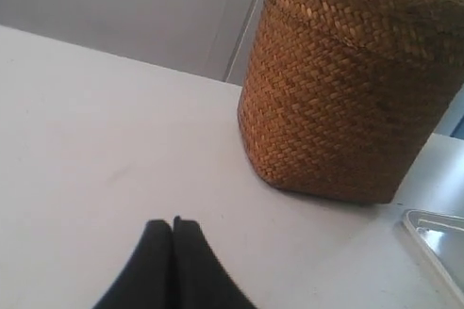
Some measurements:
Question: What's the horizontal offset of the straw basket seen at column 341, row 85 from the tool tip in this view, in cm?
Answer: right by 15.7 cm

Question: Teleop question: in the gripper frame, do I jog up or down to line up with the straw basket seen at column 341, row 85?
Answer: down

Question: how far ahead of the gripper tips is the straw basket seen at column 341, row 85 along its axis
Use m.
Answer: about 0.305 m

